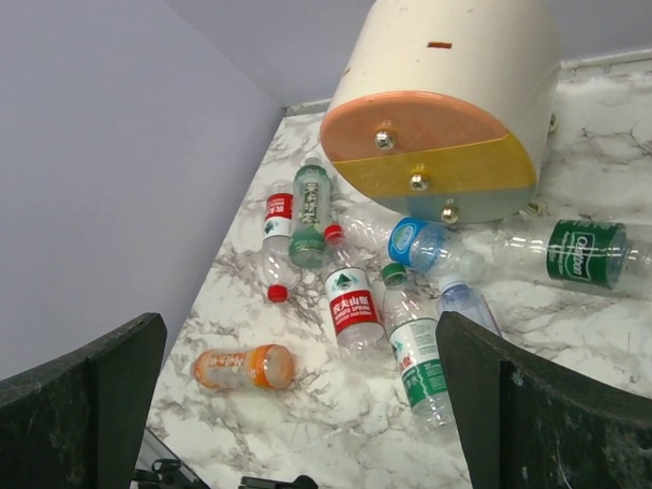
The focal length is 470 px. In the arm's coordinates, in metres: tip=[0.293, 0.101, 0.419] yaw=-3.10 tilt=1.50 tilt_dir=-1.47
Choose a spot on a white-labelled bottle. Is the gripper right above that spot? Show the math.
White-labelled bottle: pixel (358, 331)
Going straight down, the gripper lands at: (592, 480)
Error right in the picture: about -0.202 m
Error up in the picture: about 0.189 m
Picture right, in the arm's axes = (cos(yaw), sin(yaw)) = (cos(-3.10), sin(-3.10)) = (-0.999, -0.042)
Picture up, in the arm's axes = (-sin(yaw), cos(yaw)) = (0.042, -0.999)
Move = error right * picture right + error up * picture up = -0.202 * (-0.999, -0.042) + 0.189 * (0.042, -0.999) = (0.210, -0.180) m
Goal = tip + move = (0.293, 0.101) + (0.210, -0.180) = (0.503, -0.079) m
Length of the move = sqrt(0.210^2 + (-0.180)^2) = 0.277 m
Lined up (within 0.02 m)? 0.277 >= 0.02, so no
